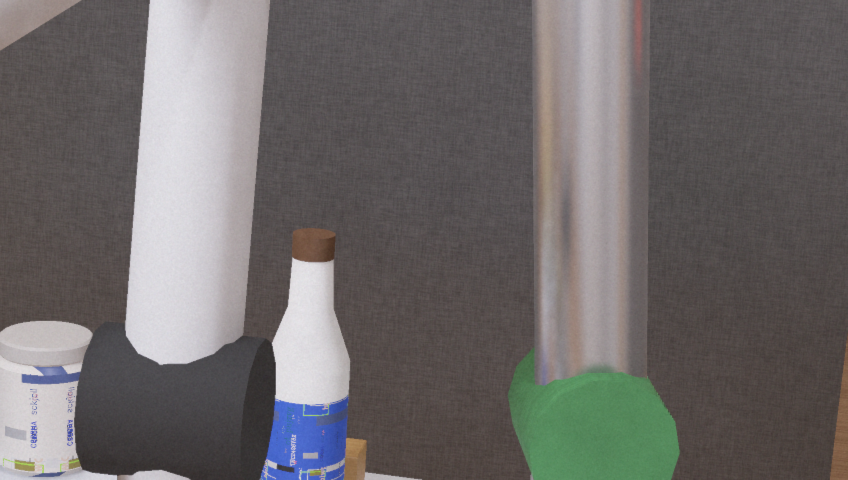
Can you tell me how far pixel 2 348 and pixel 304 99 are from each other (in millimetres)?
476

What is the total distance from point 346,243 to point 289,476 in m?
0.53

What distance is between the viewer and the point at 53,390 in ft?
4.83

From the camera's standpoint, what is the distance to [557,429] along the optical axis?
126.3cm

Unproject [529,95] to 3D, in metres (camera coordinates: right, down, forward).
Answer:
(0.099, -0.135, 1.804)

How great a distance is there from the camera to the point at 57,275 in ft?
6.37

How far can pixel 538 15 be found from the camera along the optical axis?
123.4cm

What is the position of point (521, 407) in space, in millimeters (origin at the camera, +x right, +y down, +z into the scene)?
(67, 114, 1317)

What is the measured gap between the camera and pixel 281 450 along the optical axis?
53.76 inches

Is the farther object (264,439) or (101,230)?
(101,230)

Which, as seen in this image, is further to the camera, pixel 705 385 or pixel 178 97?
pixel 705 385

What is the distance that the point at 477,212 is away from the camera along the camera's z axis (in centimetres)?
184.1

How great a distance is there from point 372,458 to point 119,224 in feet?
1.12

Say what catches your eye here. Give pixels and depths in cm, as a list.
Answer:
- bottle [309,370]: 134.7 cm

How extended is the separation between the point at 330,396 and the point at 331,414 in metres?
0.01

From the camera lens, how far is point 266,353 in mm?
1111

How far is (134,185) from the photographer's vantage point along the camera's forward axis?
1902 mm

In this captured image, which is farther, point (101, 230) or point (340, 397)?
point (101, 230)
